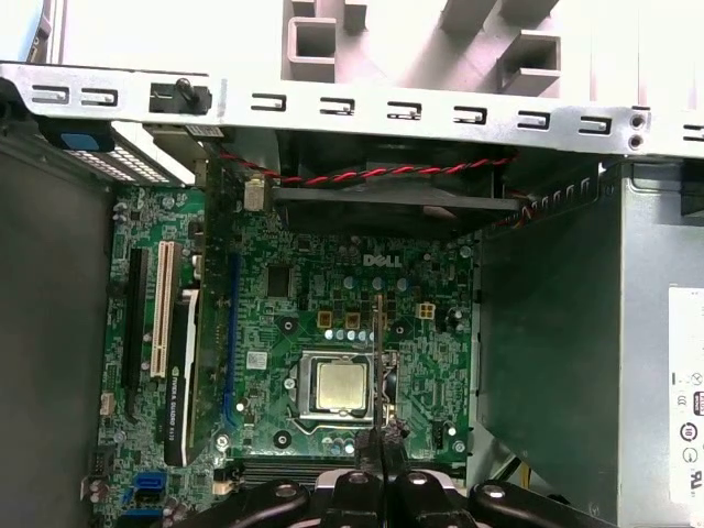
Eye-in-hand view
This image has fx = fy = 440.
Relative to the camera, is the grey power supply @ (x=583, y=363) nearer than the surface at (x=74, y=119)? nope
Tell me the distance between the camera and the silver processor socket @ (x=336, y=385). Report lengths in centimetres. Roughly is fine. Just the number. 29
I want to know how far the surface at (x=117, y=314) is from the camera. Report lengths in centimetres. Roughly is fine. Just the number. 29
Give me the depth of the surface at (x=472, y=130). Report lengths in centimetres. Roughly is fine. Just the number. 14
